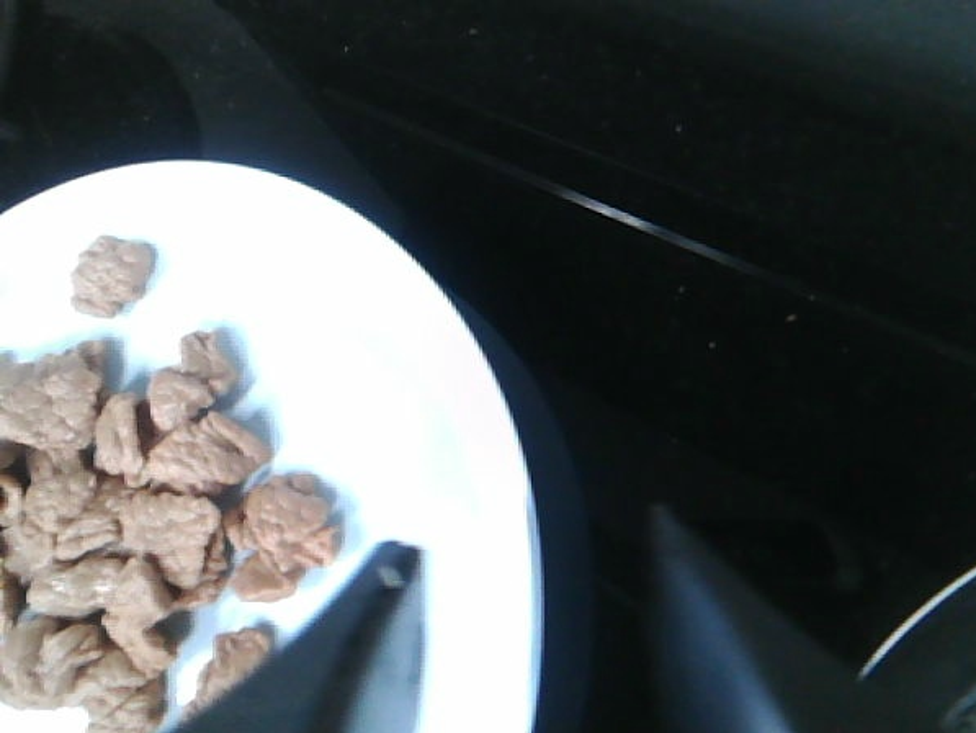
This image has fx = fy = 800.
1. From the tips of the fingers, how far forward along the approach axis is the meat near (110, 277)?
9.2 cm
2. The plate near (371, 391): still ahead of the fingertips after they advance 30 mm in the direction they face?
Yes
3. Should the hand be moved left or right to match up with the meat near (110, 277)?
Left
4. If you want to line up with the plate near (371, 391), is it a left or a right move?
Left
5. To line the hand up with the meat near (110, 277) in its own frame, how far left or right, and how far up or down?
10.2 cm to the left and 2.4 cm up
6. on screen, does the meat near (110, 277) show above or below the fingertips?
Above
